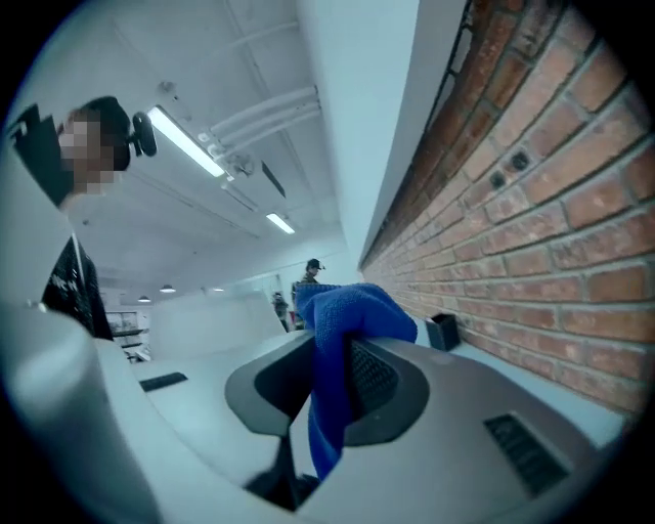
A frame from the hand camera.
(1) Seen from the camera, which is farther off, the spot at x=290, y=180 or the spot at x=346, y=118?
Solution: the spot at x=290, y=180
(2) Assess if the spot at x=378, y=278 is at a larger distance from the camera than the spot at x=266, y=277. Return a boolean.
Solution: false
(3) Camera-to-spot at x=203, y=157 range (metres)?
Solution: around 1.41 metres
(4) Tell me how far into the scene the spot at x=328, y=187 sits, measured from the camera. [metres]
Solution: around 3.21 metres
